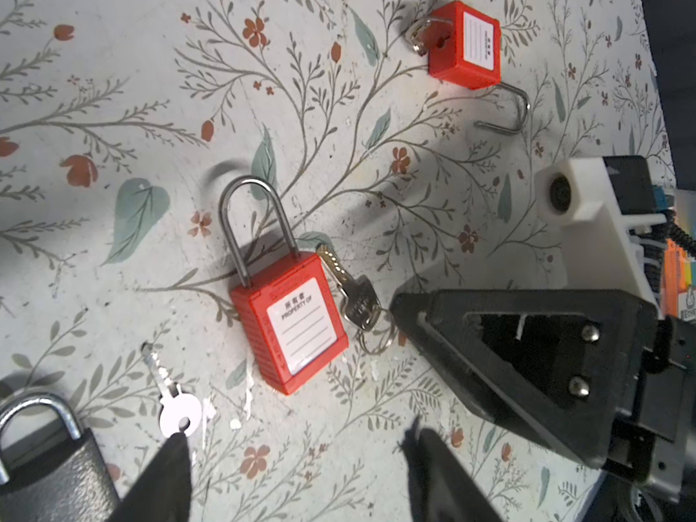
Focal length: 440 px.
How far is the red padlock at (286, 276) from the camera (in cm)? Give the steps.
Actual span ≈ 4.2 cm
Edge pixels: (231, 299), (321, 263)
Span in the image = √((321 − 231)² + (299 − 263)²) = 97 px
Depth = focal length × actual span / span in the image = 440 × 4.2 / 97 = 19.1 cm
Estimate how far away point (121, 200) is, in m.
0.168
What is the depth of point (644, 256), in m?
0.208
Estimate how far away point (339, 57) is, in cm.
23.0
